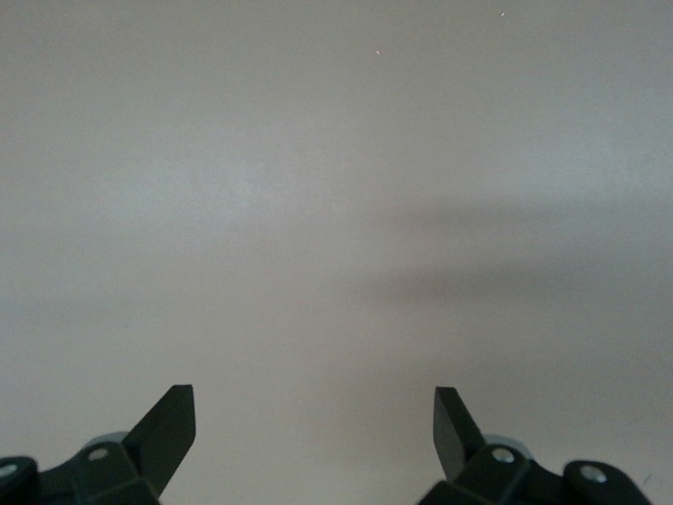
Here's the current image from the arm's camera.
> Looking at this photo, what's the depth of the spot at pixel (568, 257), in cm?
Its depth is about 51.7 cm.
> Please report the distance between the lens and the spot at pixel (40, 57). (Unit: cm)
51.1 cm.
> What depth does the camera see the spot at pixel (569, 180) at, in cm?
Looks like 50.2 cm.
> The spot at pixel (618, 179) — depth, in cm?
About 49.9 cm from the camera.
